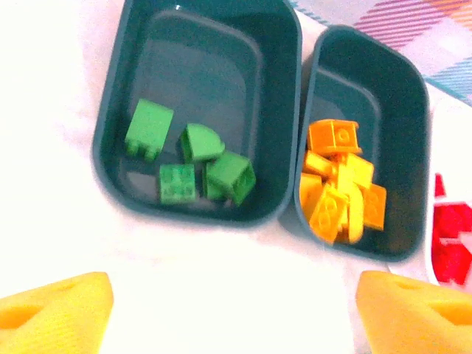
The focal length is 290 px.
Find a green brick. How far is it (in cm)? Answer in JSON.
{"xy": [148, 129], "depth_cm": 25.0}
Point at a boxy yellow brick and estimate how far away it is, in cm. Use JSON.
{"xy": [332, 136], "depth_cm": 31.2}
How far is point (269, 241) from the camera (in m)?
0.31
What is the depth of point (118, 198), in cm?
20.2
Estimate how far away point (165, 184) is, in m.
0.26
